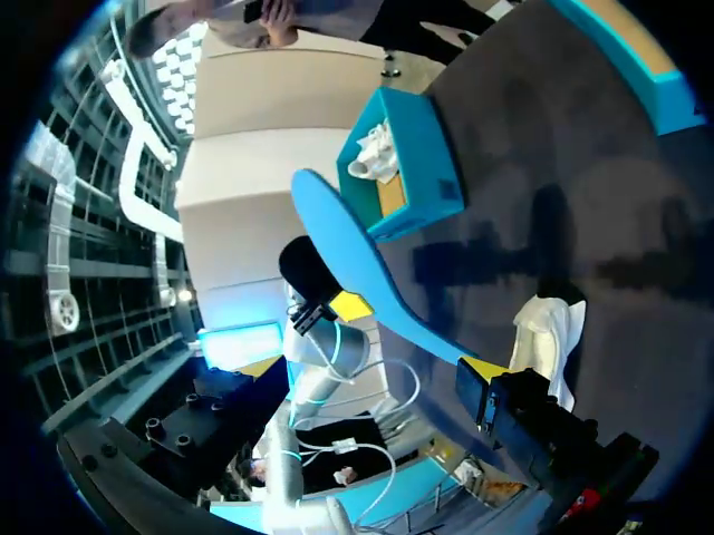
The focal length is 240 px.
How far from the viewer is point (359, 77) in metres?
1.593

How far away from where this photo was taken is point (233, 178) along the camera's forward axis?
139.0cm

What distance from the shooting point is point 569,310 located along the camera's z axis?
0.233 metres

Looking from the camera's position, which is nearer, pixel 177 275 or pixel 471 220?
pixel 471 220

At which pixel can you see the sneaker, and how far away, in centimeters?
(551, 336), 21.6 centimeters

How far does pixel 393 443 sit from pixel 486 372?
1.374 metres

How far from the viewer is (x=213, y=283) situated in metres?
1.576

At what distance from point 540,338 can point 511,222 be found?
0.199 meters

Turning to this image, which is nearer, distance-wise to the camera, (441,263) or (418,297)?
(441,263)

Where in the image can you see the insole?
[368, 279]

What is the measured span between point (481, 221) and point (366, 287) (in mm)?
331

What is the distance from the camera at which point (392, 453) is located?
1.068 m

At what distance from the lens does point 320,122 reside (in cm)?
178.5

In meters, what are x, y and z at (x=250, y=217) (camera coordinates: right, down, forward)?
(-0.880, -0.407, 1.495)

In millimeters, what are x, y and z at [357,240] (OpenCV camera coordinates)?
(-10, -22, 152)

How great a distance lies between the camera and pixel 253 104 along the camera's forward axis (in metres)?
1.373

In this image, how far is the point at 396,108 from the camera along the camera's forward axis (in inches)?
15.67

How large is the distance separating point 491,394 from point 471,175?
43.7cm

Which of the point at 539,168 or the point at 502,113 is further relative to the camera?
the point at 502,113
